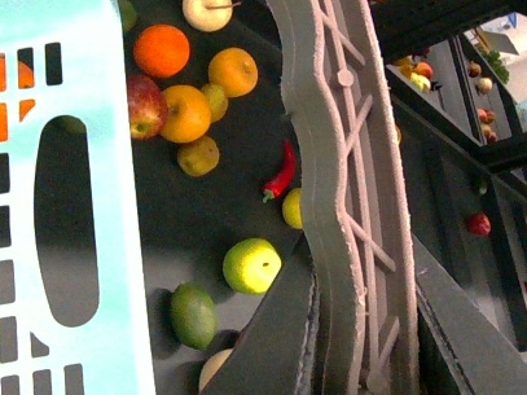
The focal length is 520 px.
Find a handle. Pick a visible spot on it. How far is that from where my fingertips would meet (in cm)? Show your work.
Where the fingertips would meet: pixel (352, 240), depth: about 10.2 cm
Handle: pixel (320, 74), depth: about 8.0 cm
Ahead = object depth - fingertip depth = 8.0 - 10.2 = -2.2 cm
Right of the fingertips: about -0.7 cm
Down from the fingertips: about -3.0 cm
Straight-line distance = sqrt(ahead^2 + right^2 + down^2) = sqrt((-2.2)^2 + (-0.7)^2 + (-3.0)^2) = 3.8 cm
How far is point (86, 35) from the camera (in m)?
0.266
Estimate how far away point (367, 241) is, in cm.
7.6
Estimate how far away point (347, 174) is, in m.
0.079
